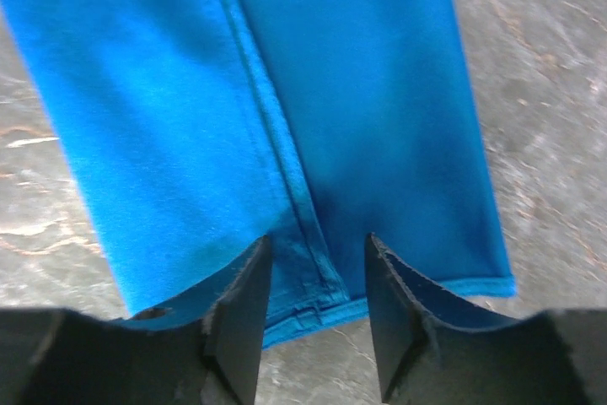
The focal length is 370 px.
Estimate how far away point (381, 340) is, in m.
0.105
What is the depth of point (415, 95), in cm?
15.2
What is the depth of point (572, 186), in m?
0.178
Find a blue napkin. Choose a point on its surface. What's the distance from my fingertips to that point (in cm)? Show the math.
Where the fingertips would meet: pixel (318, 244), depth ≈ 15.0 cm
Blue napkin: pixel (257, 117), depth ≈ 14.5 cm
Ahead = object depth - fingertip depth = 14.5 - 15.0 = -0.5 cm
Right of the fingertips ≈ -2.4 cm
Down from the fingertips ≈ -5.1 cm
Straight-line distance = sqrt(ahead^2 + right^2 + down^2) = sqrt((-0.5)^2 + (-2.4)^2 + (-5.1)^2) = 5.7 cm
